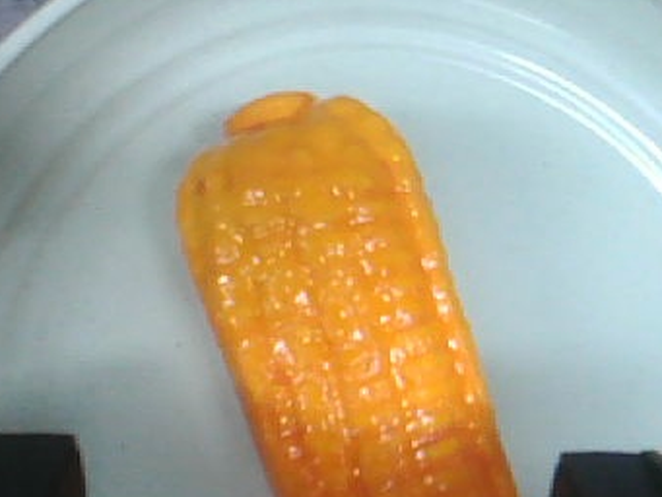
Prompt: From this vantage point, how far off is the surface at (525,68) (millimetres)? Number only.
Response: 203

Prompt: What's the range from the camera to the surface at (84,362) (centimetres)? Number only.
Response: 17.4

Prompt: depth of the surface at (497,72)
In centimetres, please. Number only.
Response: 20.2

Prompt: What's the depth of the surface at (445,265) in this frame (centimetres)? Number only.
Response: 15.6

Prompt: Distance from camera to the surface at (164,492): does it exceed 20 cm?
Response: No.

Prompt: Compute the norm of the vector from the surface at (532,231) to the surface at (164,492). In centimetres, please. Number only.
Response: 9.2

